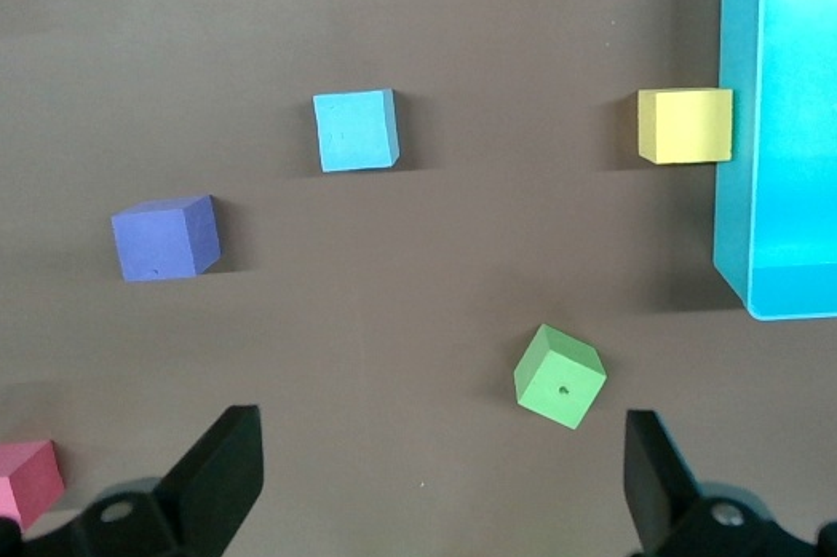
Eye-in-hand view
Q1. Gripper needs to go left or right to reach the blue block located at <168, 240>?
A1. Left

Q2. how far forward must the claw go to be level with the blue block located at <168, 240>
(Unit: cm)
A2. Approximately 36.0 centimeters

Q3. I want to know the distance between the gripper fingertips and the green block located at <558, 375>. (Unit: cm)
A3. Approximately 40.7 centimeters

